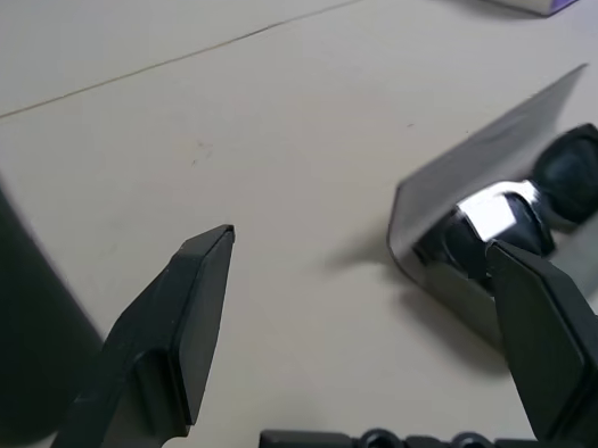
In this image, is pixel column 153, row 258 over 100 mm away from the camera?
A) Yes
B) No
A)

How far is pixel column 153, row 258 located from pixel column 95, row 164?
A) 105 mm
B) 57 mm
A)

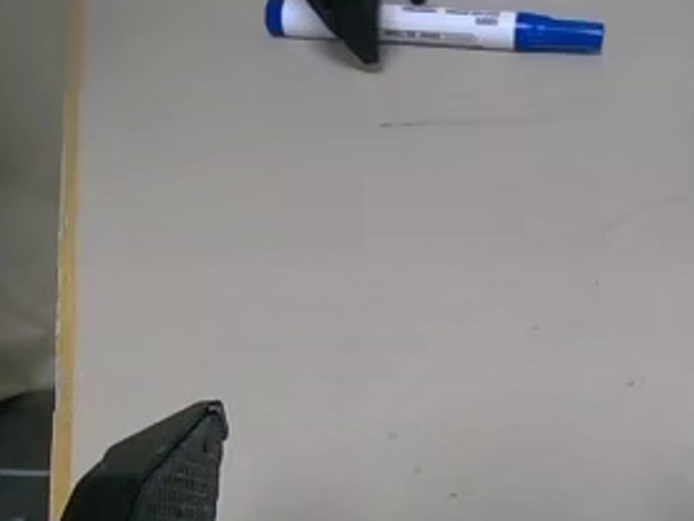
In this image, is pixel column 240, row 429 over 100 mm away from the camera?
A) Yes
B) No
A)

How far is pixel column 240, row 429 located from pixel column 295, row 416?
12 mm

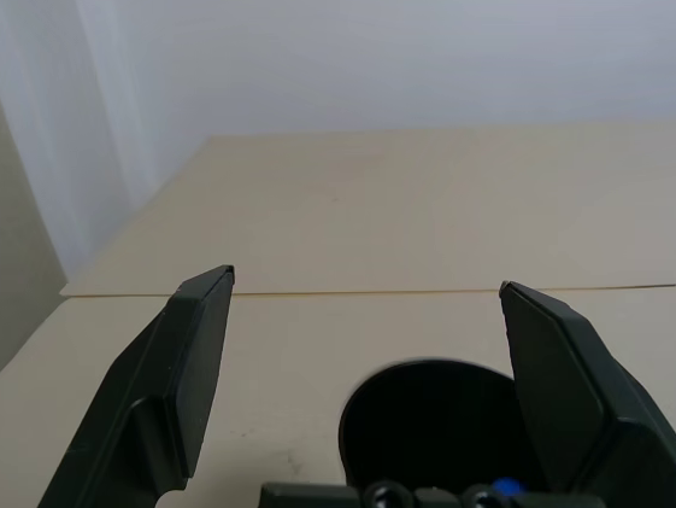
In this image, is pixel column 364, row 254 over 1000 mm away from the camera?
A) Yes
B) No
B)

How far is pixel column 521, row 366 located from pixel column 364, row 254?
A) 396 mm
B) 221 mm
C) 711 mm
A)

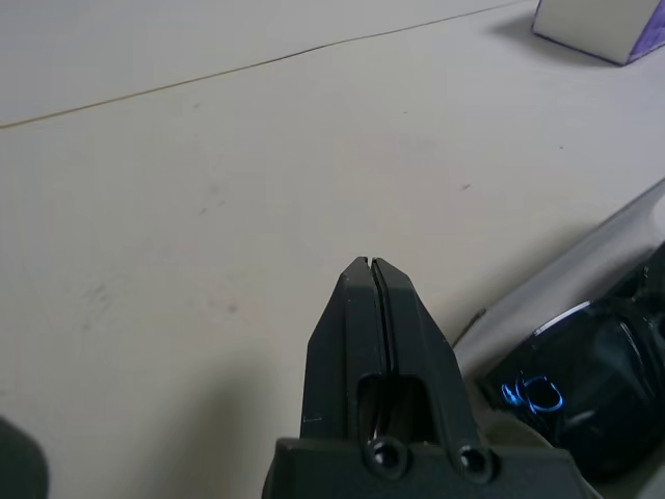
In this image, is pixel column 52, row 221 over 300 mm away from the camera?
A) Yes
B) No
B)

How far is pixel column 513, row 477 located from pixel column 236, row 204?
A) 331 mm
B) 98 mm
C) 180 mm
C)

